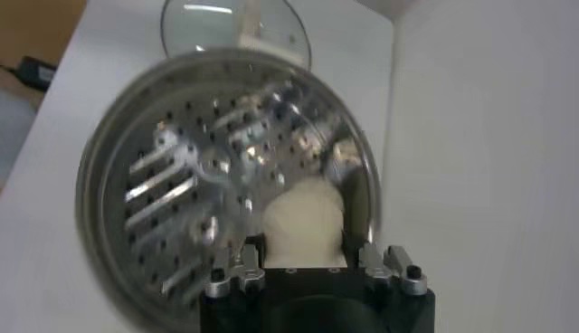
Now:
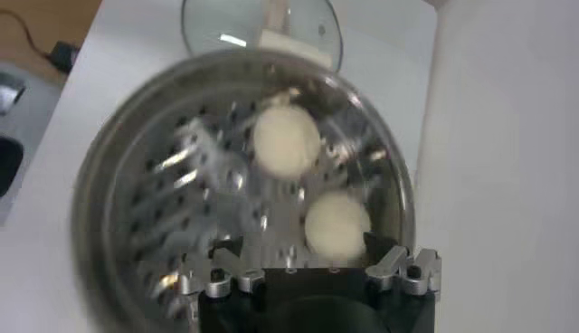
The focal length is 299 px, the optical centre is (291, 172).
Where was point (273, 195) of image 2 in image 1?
[255, 180]
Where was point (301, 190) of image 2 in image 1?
[280, 175]
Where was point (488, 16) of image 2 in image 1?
[437, 25]
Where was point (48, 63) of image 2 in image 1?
[12, 76]
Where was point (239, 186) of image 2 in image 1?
[223, 174]
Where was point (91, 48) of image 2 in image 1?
[73, 54]
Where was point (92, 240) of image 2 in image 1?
[92, 219]
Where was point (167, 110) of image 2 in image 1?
[155, 106]
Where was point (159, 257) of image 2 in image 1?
[152, 240]
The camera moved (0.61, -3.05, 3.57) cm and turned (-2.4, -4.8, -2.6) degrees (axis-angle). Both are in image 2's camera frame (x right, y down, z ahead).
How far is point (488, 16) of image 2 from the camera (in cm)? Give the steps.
In image 1: (437, 25)
Lens distortion: small
Without the rotation = (437, 25) rotated by (2.4, 4.8, 2.6) degrees = (481, 9)
Parallax in x = 481 − 488 = -7 px, too small to triangulate
Depth ≈ 55.0 cm
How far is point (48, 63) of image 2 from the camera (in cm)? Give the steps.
In image 1: (12, 76)
Lens distortion: small
Without the rotation = (12, 76) rotated by (2.4, 4.8, 2.6) degrees = (57, 58)
Parallax in x = 57 − 48 = 9 px, too small to triangulate
Depth ≈ 103.3 cm
